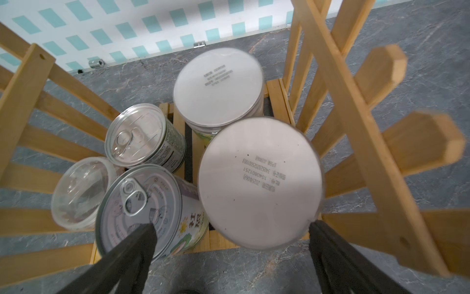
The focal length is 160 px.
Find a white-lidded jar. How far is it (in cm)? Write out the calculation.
Pixel: (262, 188)
Endpoints: (198, 187), (323, 179)
Size in the image = sqrt((323 - 198)^2 + (187 - 179)^2) = 125 px
Actual size: about 8.4 cm
Distance = focal length * actual size / size in the image = 160 * 8.4 / 125 = 10.8 cm
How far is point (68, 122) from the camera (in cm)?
20.4
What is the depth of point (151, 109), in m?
0.20
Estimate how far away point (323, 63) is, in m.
0.12
